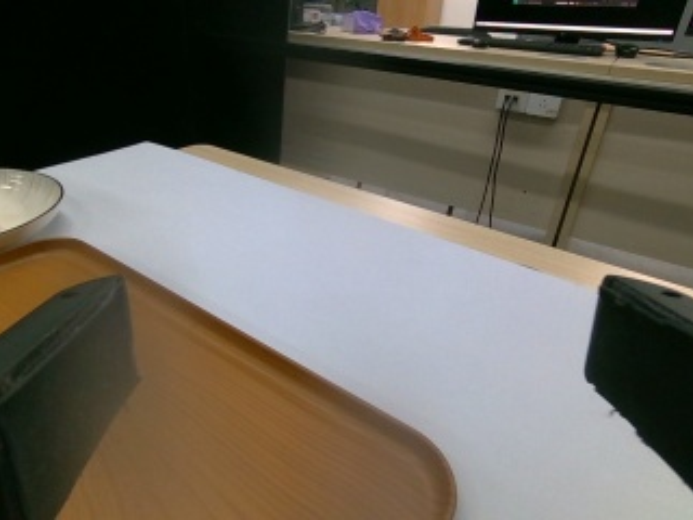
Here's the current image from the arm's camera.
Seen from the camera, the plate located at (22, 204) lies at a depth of 17.4 in.
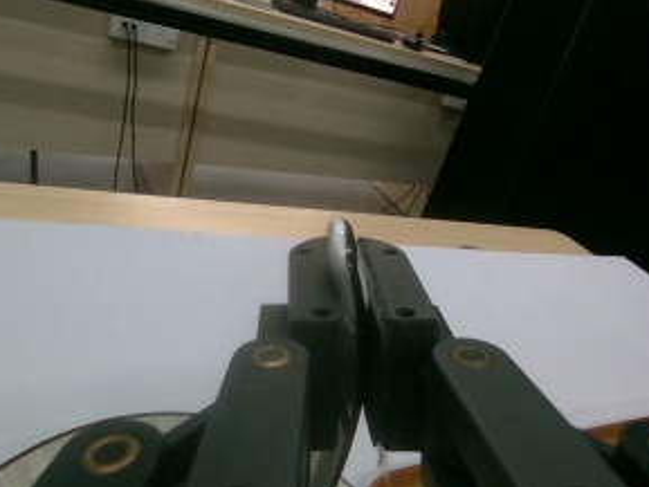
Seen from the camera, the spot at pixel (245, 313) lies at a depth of 13.2 in.
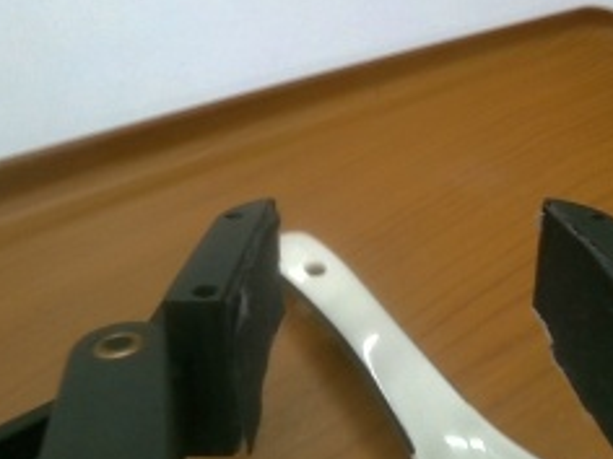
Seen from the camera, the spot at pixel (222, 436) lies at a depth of 3.1 in.
